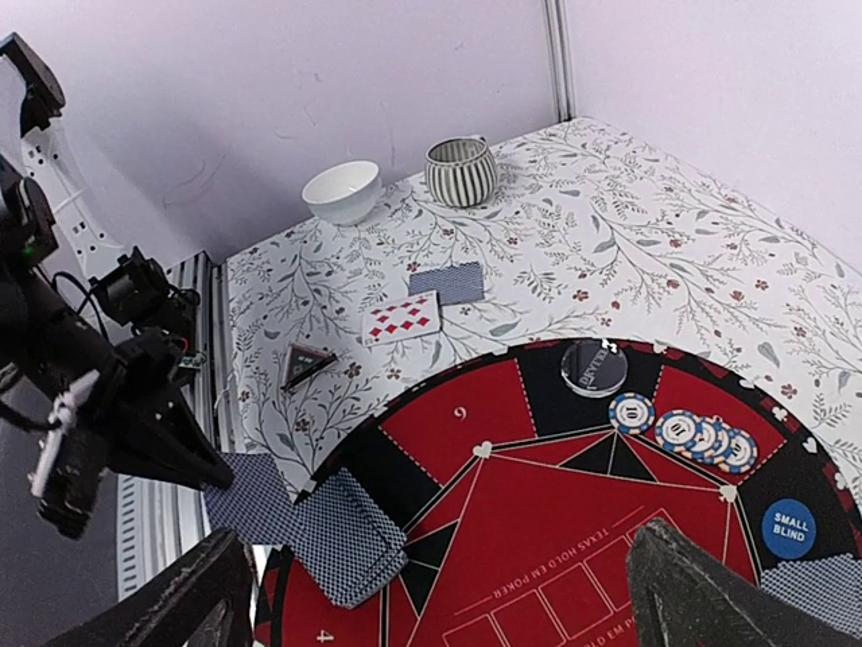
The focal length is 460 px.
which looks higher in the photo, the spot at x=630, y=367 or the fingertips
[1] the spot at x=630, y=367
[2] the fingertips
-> 1
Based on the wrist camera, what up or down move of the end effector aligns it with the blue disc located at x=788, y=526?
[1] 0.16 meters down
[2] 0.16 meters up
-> 1
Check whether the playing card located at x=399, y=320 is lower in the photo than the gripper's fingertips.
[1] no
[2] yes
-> 1
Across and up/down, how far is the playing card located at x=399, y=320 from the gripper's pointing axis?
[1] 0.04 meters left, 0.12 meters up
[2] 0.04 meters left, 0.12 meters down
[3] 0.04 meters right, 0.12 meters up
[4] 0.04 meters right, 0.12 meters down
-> 2
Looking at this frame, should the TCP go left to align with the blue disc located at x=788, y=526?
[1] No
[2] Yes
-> 1
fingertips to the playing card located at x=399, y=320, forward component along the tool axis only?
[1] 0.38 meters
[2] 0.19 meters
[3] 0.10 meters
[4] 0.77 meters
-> 1
